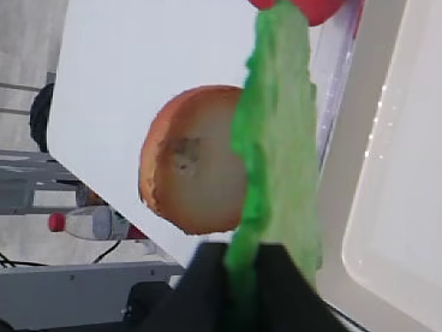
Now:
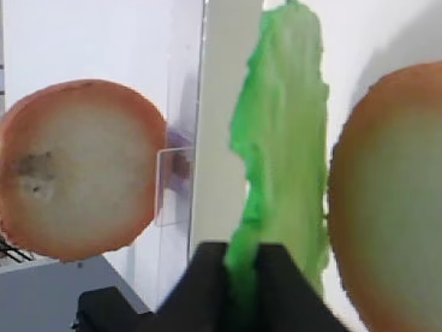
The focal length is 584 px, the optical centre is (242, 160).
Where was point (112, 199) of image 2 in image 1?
[231, 187]
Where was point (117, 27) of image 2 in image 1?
[218, 51]
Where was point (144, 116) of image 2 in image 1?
hidden
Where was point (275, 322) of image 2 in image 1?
on the gripper
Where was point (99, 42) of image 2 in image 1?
[192, 62]
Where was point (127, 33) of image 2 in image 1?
[231, 57]
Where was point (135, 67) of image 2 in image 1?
hidden
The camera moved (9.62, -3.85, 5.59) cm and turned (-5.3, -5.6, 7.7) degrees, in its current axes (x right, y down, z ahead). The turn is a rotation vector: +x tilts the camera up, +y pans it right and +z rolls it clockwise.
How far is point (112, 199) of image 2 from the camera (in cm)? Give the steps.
In image 1: (231, 187)
Lens distortion: small
Corrected for the turn = (231, 187) rotated by (5.3, 5.6, -7.7) degrees = (288, 130)
Disparity in x = 288 − 112 = 176 px
Pixels from centre = 288 − 242 = 46 px
Depth = (focal length × move right − pixels from centre × move ahead) / disparity = (584 × 9.62 − 46 × 5.59) / 176 = (5618.08 − 257.14) / 176 = 5360.94 / 176 = 30.5 cm
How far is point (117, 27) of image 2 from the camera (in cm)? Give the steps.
In image 1: (218, 51)
Lens distortion: small
Corrected for the turn = (218, 51) rotated by (5.3, 5.6, -7.7) degrees = (257, -5)
Disparity in x = 257 − 117 = 140 px
Pixels from centre = 257 − 242 = 15 px
Depth = (focal length × move right − pixels from centre × move ahead) / disparity = (584 × 9.62 − 15 × 5.59) / 140 = (5618.08 − 83.85) / 140 = 5534.23 / 140 = 39.5 cm
